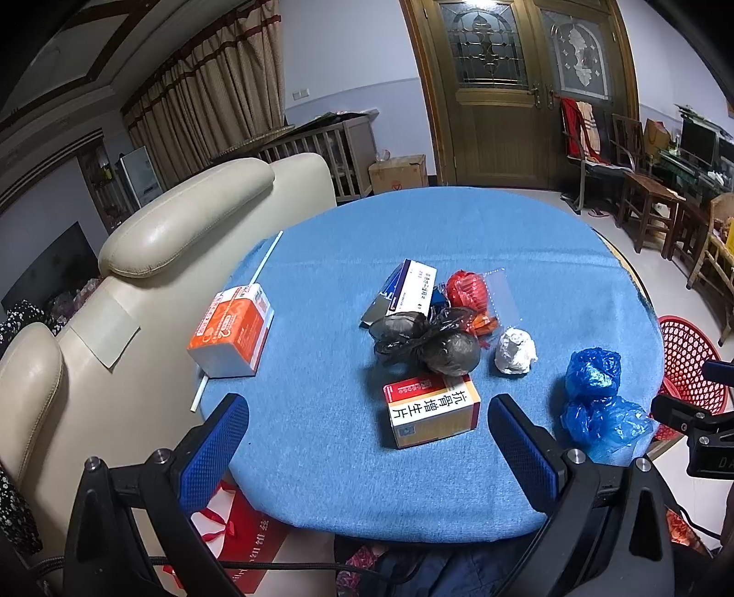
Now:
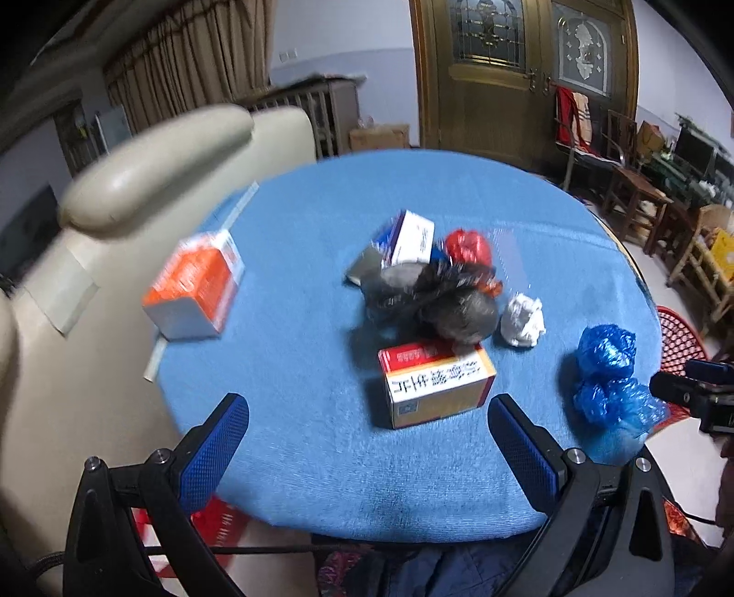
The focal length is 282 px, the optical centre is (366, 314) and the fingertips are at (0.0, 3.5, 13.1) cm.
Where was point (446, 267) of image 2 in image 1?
[434, 314]
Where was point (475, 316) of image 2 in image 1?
[455, 355]
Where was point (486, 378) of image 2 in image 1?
[472, 405]
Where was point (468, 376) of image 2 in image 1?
[456, 403]
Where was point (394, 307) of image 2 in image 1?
[393, 351]
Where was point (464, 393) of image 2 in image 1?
[453, 418]
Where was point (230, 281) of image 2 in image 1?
[262, 327]
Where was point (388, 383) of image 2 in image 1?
[390, 411]
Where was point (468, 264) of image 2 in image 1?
[458, 307]
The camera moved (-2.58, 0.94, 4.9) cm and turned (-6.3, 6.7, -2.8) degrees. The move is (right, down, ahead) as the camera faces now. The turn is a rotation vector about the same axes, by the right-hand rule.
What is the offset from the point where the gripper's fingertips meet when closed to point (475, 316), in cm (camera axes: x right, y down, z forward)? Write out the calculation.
Same point in image 1: (455, 355)
Lens distortion: small
Without the rotation = (455, 355) rotated by (6.3, -6.7, 2.8) degrees = (418, 326)
Shift in x = 418 - 475 = -57 px
Pixels from centre = 418 - 366 = 52 px
Depth = (focal length · move right - pixels from centre · move ahead) / shift = (282 · (-2.58) - 52 · 4.9) / (-57) = (-727.56 - 254.8) / (-57) = -982.36 / (-57) = 17.2 cm
Right of the camera ≈ 7.0 cm
Down from the camera ≈ 0.1 cm
Offset = (right, down, depth) - fingertips = (7.0, 0.1, 17.2) - (0.0, 3.5, 13.1) = (7.0, -3.4, 4.1) cm
Between the fingers? no
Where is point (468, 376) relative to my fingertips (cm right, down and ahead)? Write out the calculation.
Same point in image 1: (456, 403)
Lens distortion: small
Without the rotation = (456, 403) rotated by (6.3, -6.7, 2.8) degrees = (415, 371)
Shift in x = 415 - 468 = -53 px
Pixels from centre = 415 - 366 = 49 px
Depth = (focal length · move right - pixels from centre · move ahead) / shift = (282 · (-2.58) - 49 · 4.9) / (-53) = (-727.56 - 240.1) / (-53) = -967.66 / (-53) = 18.3 cm
Right of the camera ≈ 7.1 cm
Down from the camera ≈ 4.3 cm
Offset = (right, down, depth) - fingertips = (7.1, 4.3, 18.3) - (0.0, 3.5, 13.1) = (7.1, 0.8, 5.2) cm
Between the fingers? no
